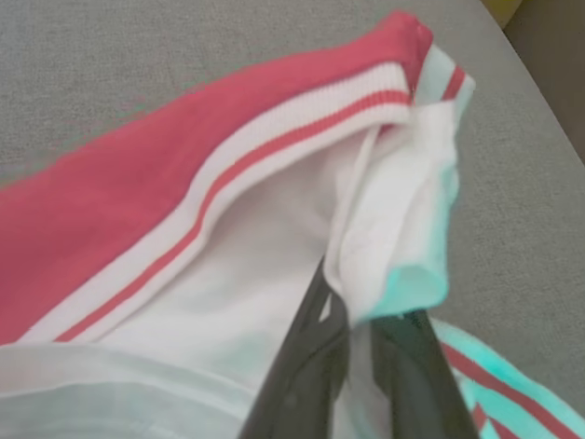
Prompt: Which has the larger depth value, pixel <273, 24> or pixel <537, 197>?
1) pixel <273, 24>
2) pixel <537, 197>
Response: 1) pixel <273, 24>

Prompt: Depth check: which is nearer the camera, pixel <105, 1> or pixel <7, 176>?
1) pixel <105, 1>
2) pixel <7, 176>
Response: 2) pixel <7, 176>

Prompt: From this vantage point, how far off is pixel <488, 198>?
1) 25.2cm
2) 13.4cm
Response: 1) 25.2cm

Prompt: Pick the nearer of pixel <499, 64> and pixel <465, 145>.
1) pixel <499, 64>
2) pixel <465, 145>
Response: 2) pixel <465, 145>

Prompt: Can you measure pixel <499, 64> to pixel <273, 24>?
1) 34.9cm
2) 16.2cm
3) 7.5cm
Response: 2) 16.2cm

